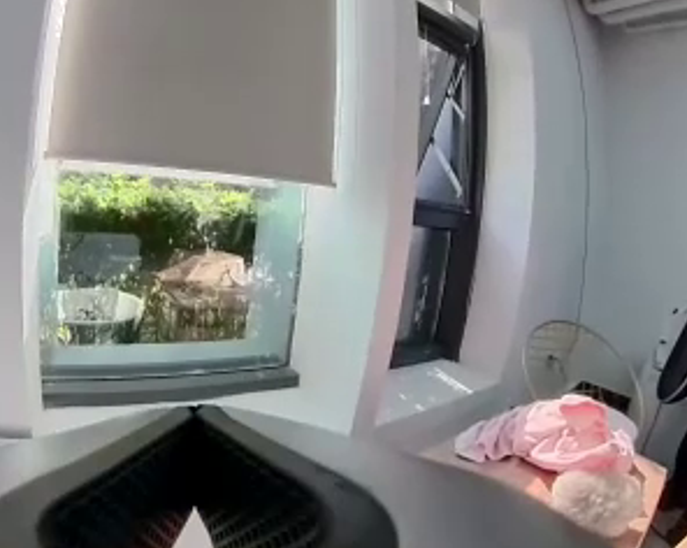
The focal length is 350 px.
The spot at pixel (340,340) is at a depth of 105.4 cm.
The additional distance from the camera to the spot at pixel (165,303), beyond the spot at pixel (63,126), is 43.5 cm.
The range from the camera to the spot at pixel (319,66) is 93.0 cm.
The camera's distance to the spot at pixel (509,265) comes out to 154.6 cm.
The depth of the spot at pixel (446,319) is 176.5 cm.
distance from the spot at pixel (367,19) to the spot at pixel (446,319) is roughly 132.4 cm
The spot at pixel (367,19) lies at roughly 88.6 cm from the camera.
